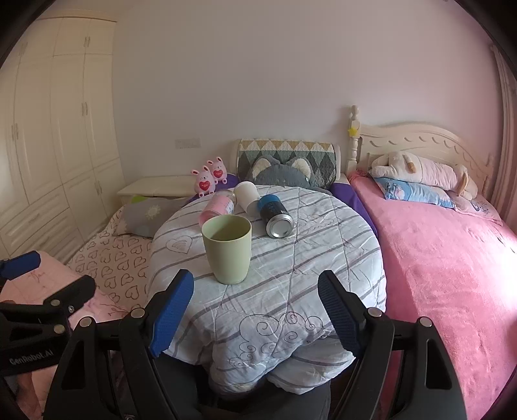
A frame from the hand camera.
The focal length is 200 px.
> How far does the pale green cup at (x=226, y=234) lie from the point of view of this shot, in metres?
0.344 metres.
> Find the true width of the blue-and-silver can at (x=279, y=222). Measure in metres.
0.056 metres.
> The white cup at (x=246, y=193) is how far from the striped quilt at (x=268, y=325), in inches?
14.3 inches.
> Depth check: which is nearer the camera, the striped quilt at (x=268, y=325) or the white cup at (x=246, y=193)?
The striped quilt.
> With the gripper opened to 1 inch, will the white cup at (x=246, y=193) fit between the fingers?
No.
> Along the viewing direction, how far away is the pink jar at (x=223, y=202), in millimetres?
483 millimetres.
